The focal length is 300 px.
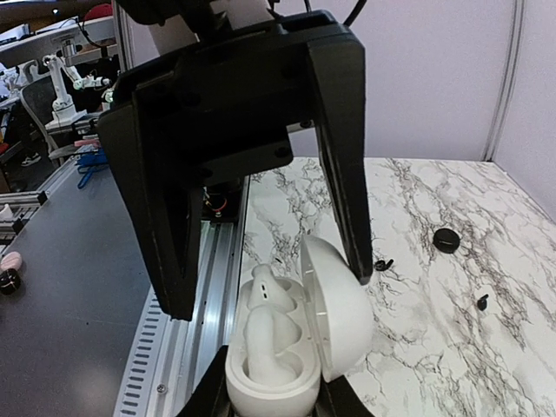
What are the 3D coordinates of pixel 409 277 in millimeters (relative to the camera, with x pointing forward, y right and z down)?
(398, 203, 104)

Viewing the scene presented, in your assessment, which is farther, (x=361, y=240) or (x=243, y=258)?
(x=243, y=258)

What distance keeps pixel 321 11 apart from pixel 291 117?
0.167 ft

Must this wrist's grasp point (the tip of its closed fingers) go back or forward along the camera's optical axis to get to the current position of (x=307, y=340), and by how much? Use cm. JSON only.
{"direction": "back", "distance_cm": 1.8}

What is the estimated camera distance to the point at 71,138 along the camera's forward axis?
1070 mm

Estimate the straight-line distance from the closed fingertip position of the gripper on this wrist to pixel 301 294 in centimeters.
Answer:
2.4

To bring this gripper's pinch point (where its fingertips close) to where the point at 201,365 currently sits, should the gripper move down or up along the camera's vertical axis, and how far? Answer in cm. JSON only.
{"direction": "down", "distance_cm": 12.8}

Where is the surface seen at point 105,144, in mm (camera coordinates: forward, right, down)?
(94, -59, -22)

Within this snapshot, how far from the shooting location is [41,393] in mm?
241

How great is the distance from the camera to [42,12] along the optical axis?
3.218 meters

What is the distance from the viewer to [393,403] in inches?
9.94

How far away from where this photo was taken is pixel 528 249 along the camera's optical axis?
0.419 meters

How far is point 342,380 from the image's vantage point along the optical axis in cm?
6.9

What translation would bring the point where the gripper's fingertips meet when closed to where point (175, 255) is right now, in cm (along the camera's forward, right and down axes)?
(0.6, -3.4, -3.5)

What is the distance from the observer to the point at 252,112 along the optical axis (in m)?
0.128

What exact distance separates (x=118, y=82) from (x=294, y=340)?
120 mm

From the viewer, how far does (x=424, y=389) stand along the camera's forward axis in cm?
25.9

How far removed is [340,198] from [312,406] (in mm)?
57

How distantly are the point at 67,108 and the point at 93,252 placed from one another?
0.920 metres

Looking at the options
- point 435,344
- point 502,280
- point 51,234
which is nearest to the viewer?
point 435,344

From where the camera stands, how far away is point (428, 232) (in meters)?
0.477

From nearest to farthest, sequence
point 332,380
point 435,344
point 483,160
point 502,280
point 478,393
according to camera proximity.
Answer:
point 332,380 → point 478,393 → point 435,344 → point 502,280 → point 483,160

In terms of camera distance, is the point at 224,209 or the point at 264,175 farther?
the point at 264,175

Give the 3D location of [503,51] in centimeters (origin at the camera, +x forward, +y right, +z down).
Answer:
(59.3, 66.4, -44.1)

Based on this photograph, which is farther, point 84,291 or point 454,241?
point 454,241

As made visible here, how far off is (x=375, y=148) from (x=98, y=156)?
748mm

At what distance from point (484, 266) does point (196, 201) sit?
0.480 m
